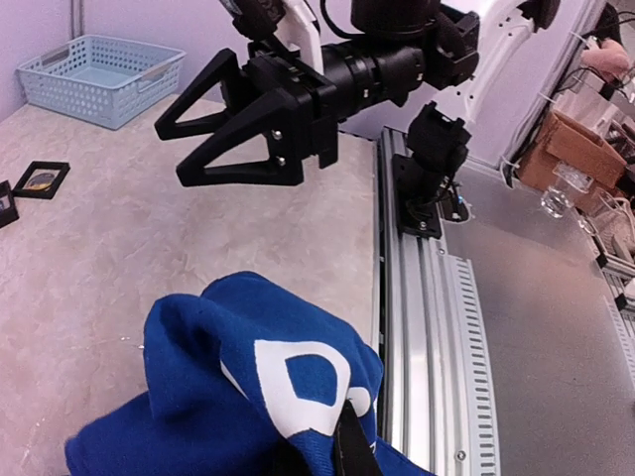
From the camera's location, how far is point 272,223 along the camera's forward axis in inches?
16.97

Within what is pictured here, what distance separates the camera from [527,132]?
0.63m

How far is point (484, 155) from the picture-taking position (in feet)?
2.29

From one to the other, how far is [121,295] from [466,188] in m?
0.58

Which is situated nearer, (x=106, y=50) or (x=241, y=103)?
(x=241, y=103)

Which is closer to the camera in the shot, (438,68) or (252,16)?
(252,16)

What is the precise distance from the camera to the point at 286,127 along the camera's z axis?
184mm

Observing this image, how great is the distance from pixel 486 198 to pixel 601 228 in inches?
15.21

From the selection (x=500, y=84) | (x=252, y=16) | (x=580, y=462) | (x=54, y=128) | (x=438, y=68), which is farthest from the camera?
(x=500, y=84)

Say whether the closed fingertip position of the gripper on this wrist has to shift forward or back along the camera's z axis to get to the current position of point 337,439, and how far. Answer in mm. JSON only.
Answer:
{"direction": "back", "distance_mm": 29}

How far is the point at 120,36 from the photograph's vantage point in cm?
58.9

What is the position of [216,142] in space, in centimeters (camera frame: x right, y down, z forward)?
(-5.6, -5.2, 18.4)

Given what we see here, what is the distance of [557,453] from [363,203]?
16.90 inches

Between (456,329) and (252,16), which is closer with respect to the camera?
(252,16)

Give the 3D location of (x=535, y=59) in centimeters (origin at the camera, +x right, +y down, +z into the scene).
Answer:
(43.0, -34.4, 53.0)

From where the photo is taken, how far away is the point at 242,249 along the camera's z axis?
0.39 m

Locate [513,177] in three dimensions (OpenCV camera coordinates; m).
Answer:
(0.449, -0.132, 0.701)

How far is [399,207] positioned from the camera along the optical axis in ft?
1.64

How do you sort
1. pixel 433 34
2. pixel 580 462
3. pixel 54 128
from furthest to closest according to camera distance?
pixel 54 128 > pixel 580 462 > pixel 433 34

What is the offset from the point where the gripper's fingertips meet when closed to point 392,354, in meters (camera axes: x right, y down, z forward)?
(0.079, 0.072, 0.250)

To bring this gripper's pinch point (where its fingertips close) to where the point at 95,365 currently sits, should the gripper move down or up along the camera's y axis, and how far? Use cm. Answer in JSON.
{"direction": "down", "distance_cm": 6.6}

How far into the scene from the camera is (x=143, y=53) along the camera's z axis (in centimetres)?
58.3

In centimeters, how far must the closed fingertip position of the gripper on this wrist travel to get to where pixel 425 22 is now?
23.7

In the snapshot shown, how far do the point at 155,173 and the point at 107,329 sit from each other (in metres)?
0.24

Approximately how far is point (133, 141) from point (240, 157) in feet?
0.58

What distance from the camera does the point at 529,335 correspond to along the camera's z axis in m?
0.40

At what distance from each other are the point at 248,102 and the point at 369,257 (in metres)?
0.26
